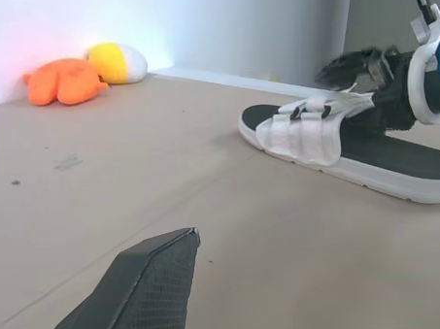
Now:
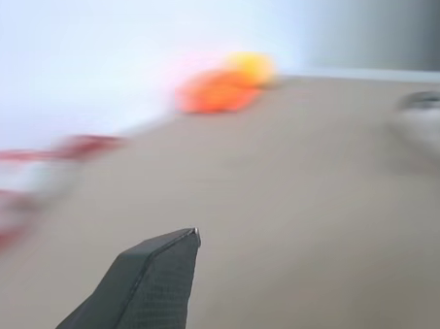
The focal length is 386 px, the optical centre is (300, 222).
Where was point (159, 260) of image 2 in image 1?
on the gripper
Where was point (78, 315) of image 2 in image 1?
on the gripper
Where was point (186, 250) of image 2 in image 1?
on the gripper
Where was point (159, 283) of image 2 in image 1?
on the gripper
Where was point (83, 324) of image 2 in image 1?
on the gripper
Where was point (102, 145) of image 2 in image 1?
out of view
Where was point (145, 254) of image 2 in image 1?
on the gripper
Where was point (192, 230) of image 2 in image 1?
on the gripper
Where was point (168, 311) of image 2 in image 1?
on the gripper
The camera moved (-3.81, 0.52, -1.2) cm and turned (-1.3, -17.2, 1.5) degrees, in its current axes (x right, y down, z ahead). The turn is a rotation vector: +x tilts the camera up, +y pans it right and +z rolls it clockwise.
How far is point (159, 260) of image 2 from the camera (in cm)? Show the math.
In image 1: it moves with the camera, so can't triangulate
Depth by eye ≈ 7.5 cm
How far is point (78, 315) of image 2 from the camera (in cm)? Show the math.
In image 1: it moves with the camera, so can't triangulate
Depth by eye ≈ 6.2 cm
